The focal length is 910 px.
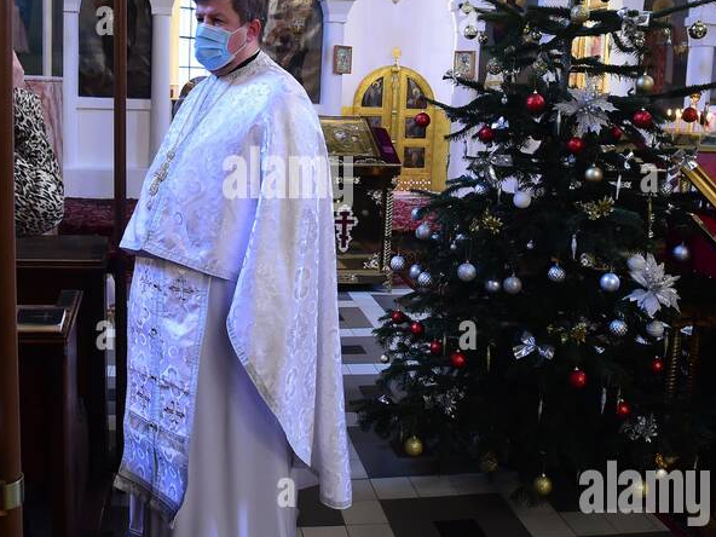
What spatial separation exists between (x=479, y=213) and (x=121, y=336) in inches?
60.3

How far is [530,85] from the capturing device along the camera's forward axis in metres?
3.70

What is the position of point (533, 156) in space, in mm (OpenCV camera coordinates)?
(702, -454, 3717)

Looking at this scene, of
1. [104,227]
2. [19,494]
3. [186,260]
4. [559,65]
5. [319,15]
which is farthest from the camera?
[319,15]

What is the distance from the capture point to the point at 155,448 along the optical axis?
9.54ft

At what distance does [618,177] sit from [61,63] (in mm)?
8550

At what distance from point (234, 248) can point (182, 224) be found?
180 millimetres

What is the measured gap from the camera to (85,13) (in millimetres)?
10799

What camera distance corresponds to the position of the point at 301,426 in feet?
9.52

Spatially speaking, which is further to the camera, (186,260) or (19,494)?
(186,260)

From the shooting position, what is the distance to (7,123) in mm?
1373

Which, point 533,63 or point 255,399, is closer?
point 255,399

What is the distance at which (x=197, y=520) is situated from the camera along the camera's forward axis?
2970mm

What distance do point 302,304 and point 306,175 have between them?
0.41m

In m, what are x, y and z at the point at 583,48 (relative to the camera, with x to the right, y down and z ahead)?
(0.96, -0.94, 3.95)

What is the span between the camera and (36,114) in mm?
1968

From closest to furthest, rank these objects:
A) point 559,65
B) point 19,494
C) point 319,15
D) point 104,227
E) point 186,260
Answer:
point 19,494 < point 186,260 < point 559,65 < point 104,227 < point 319,15

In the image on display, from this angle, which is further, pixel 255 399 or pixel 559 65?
pixel 559 65

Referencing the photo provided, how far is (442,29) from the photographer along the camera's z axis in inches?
547

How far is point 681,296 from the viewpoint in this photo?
3836mm

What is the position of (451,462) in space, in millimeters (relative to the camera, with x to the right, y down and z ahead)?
(435, 917, 4392)

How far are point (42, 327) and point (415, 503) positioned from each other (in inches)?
78.1

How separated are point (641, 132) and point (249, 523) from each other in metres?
2.14
